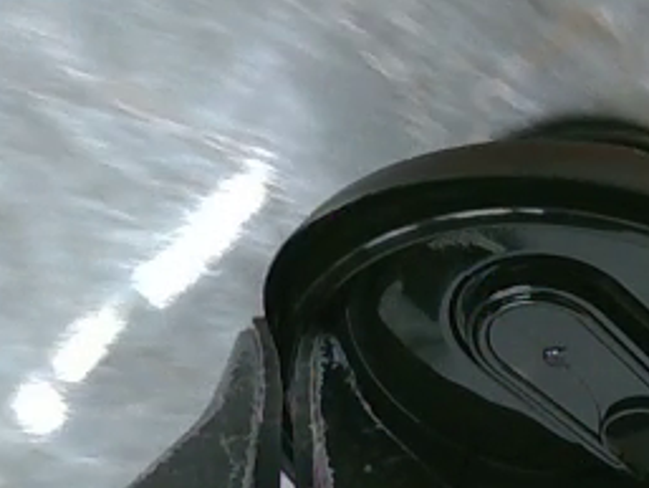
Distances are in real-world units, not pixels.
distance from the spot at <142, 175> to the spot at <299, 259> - 17.6 cm
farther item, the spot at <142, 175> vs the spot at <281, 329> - the spot at <142, 175>
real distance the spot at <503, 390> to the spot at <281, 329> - 4.1 cm
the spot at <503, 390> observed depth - 16.3 cm
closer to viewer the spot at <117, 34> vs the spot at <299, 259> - the spot at <299, 259>
